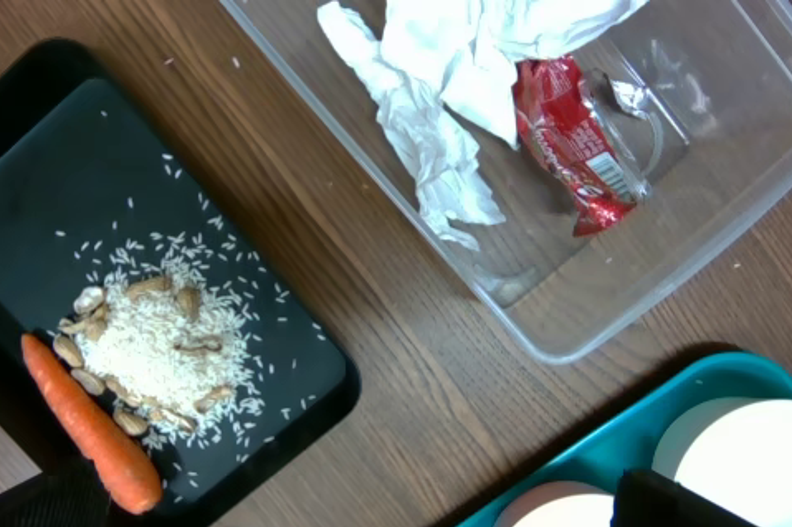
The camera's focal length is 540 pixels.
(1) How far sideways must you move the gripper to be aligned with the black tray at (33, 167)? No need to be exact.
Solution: left 20 cm
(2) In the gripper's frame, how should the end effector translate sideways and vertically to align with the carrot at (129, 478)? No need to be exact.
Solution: left 14 cm, down 17 cm
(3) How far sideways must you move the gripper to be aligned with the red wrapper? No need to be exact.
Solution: right 12 cm
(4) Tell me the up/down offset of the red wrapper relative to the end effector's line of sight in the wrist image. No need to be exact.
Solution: up 2 cm
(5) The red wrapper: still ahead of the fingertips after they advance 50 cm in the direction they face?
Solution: no
